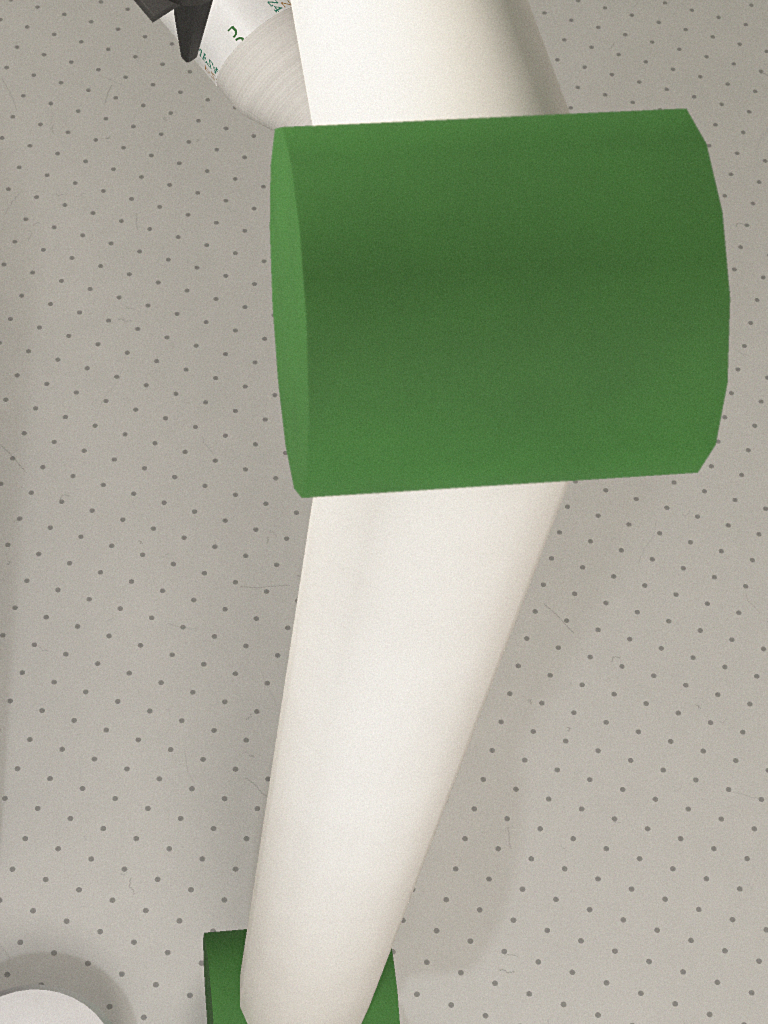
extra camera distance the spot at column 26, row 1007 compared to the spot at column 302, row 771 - 17.8 in.
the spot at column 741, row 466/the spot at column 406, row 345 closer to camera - The spot at column 406, row 345.
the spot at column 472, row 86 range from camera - 19.8 in.
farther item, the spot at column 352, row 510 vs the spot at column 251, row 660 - The spot at column 251, row 660.
